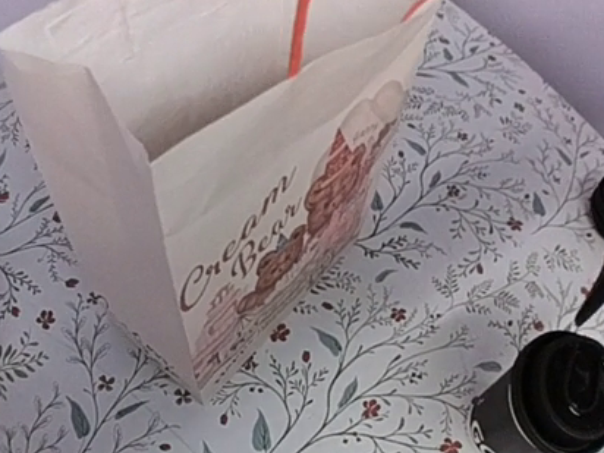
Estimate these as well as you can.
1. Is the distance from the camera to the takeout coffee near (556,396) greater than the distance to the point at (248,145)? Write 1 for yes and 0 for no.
1
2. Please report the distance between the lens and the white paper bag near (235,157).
Around 17.3cm.
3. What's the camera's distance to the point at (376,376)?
Around 38.7cm.
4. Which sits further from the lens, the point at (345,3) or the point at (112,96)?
The point at (345,3).
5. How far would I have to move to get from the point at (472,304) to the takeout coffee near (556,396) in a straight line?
Around 17.2cm.
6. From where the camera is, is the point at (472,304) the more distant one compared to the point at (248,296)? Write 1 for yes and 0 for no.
1
